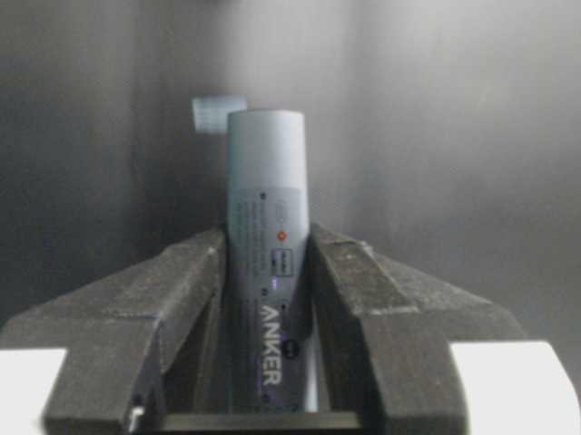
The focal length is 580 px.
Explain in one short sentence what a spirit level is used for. A spirit level is used to check whether a surface is perfectly horizontal or vertical.
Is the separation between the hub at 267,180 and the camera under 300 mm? yes
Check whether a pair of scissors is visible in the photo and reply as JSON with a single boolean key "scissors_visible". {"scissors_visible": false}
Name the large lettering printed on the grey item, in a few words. The word ANKER
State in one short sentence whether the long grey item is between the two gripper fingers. Yes, the long grey item is between the two gripper fingers.
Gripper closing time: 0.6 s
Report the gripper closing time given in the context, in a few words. 0.6 s
